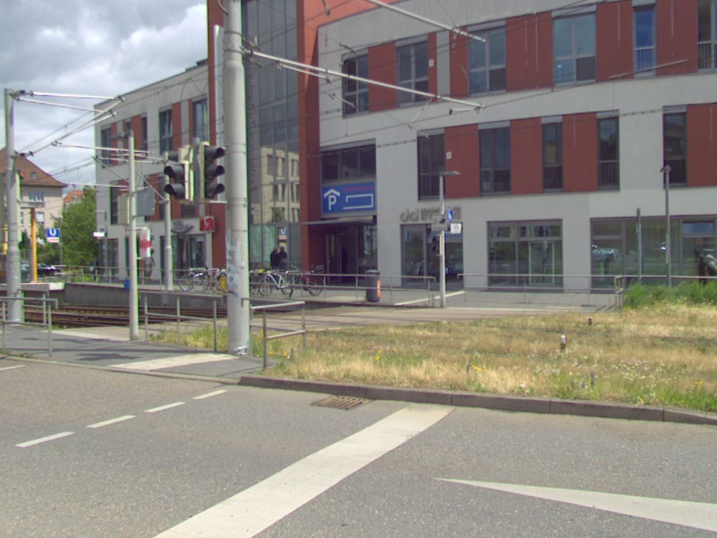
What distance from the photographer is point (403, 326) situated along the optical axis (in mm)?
14403

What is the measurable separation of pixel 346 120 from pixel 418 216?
586 cm

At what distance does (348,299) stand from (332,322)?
7.48m

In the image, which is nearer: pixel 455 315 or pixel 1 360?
pixel 1 360

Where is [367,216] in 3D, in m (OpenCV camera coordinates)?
(0.41, -2.31, 30.01)

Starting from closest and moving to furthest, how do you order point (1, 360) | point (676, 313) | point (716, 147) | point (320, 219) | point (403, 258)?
1. point (1, 360)
2. point (676, 313)
3. point (716, 147)
4. point (403, 258)
5. point (320, 219)

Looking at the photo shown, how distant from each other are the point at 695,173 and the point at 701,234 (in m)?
2.13

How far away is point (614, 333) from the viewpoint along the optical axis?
13077mm

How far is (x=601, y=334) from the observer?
12.4m

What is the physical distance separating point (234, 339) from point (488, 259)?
17.7 metres

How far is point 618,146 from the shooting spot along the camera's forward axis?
80.5 ft

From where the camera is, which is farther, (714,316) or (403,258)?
(403,258)

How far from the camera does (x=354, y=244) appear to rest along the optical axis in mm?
37352

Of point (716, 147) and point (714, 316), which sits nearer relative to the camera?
point (714, 316)

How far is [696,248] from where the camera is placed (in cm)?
2370

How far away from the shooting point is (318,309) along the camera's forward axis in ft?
74.9

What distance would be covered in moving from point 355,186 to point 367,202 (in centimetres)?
106

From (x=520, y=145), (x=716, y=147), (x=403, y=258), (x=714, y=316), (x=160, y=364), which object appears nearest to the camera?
(x=160, y=364)

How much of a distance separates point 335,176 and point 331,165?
2.05ft

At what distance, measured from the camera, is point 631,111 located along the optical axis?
79.4ft

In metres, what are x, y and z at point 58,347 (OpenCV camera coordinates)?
(-5.60, 1.41, 12.50)

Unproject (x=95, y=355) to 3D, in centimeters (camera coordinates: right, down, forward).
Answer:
(-431, 137, 1100)

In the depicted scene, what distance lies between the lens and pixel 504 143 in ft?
86.2
